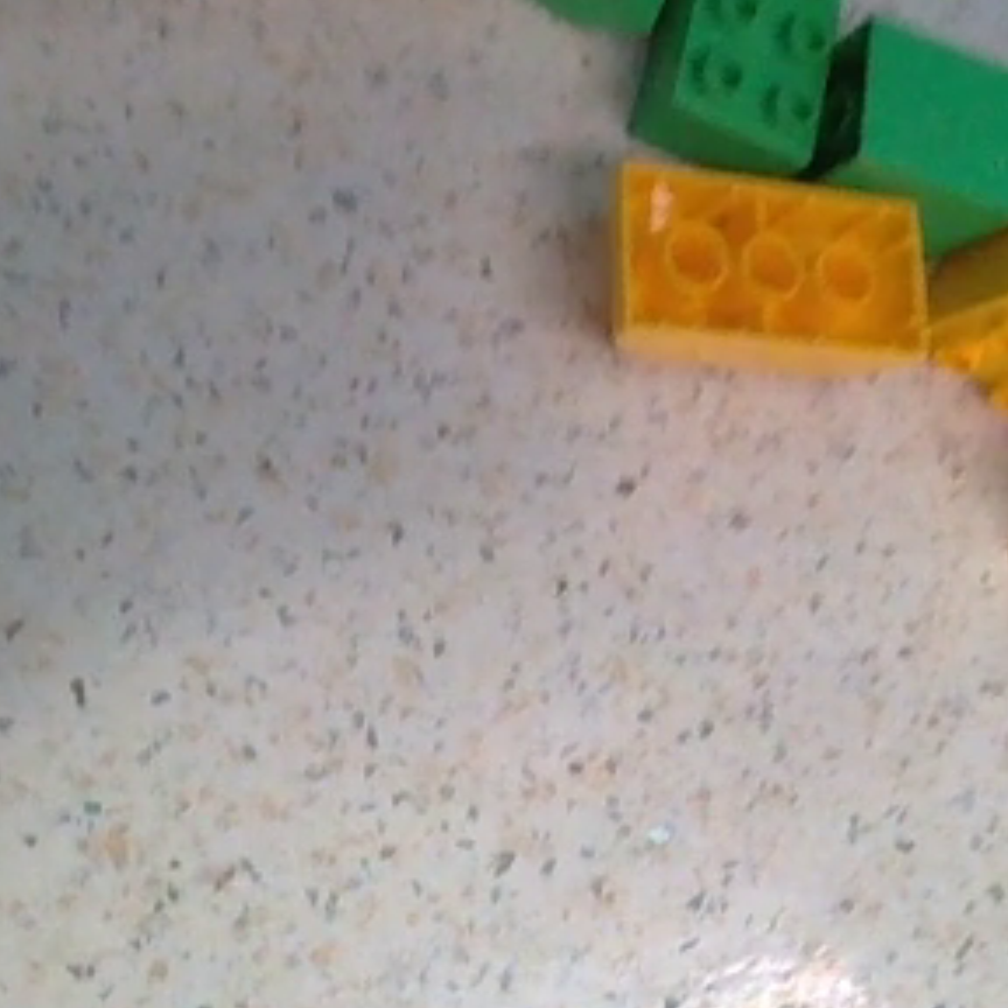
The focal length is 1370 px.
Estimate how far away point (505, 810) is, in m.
0.235
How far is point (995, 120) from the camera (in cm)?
26.7
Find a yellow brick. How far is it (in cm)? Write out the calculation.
Pixel: (778, 278)
Edge pixels: (757, 370), (780, 183)
Span in pixels = √((780 − 757)² + (370 − 183)²) = 188 px
Actual span ≈ 3.6 cm
Depth = focal length × actual span ÷ span in pixels = 1370 × 3.6 ÷ 188 = 26.2 cm
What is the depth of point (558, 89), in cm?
27.2
